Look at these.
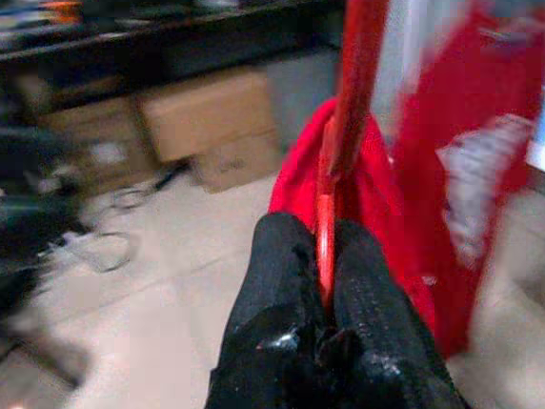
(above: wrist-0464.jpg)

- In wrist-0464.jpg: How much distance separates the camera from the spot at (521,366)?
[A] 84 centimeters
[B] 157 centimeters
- [A] 84 centimeters
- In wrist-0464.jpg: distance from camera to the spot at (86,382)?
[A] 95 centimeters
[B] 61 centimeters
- [A] 95 centimeters
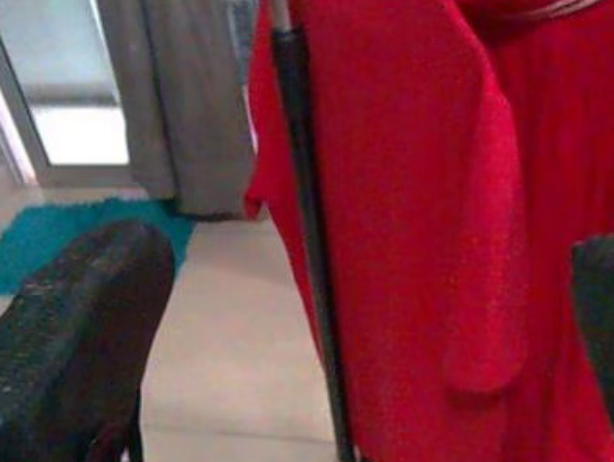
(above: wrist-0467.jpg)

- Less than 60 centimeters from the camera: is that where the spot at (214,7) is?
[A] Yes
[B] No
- [B] No
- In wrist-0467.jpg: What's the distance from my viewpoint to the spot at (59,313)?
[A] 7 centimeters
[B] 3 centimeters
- [A] 7 centimeters
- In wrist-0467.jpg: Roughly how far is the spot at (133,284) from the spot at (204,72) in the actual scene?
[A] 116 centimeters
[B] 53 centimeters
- [A] 116 centimeters
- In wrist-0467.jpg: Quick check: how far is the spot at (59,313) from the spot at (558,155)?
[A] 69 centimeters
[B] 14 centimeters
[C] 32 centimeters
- [C] 32 centimeters
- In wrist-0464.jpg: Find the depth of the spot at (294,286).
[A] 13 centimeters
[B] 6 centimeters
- [B] 6 centimeters
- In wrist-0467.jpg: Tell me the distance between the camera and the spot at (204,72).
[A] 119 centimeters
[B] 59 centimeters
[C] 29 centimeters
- [A] 119 centimeters
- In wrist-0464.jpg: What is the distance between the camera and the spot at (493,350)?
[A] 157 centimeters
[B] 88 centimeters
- [B] 88 centimeters
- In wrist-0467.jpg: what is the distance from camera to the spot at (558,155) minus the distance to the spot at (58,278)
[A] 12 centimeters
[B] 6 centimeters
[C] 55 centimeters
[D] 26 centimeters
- [D] 26 centimeters
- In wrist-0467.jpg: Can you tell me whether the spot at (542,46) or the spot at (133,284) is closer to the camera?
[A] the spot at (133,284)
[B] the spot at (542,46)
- [A] the spot at (133,284)
